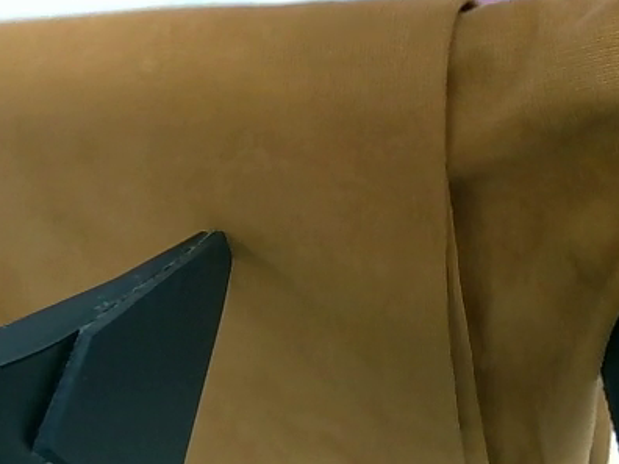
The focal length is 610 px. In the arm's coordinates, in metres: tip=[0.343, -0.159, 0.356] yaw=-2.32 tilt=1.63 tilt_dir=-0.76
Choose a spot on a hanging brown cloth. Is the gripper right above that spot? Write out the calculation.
Hanging brown cloth: pixel (277, 136)
Where the gripper would land: (396, 246)
Gap right in the image: about -0.017 m
Gap up in the image: about 0.006 m
Image right, in the arm's axes = (cos(yaw), sin(yaw)) = (cos(-2.32), sin(-2.32)) = (-0.681, -0.732)
Image up, in the arm's axes = (-sin(yaw), cos(yaw)) = (0.732, -0.681)
Move = gap right * image right + gap up * image up = -0.017 * (-0.681, -0.732) + 0.006 * (0.732, -0.681) = (0.016, 0.008) m
Goal = tip + move = (0.343, -0.159) + (0.016, 0.008) = (0.359, -0.151) m
Length of the move = sqrt(0.016^2 + 0.008^2) = 0.018 m
Lined up (within 0.02 m)? 0.018 < 0.02, so yes
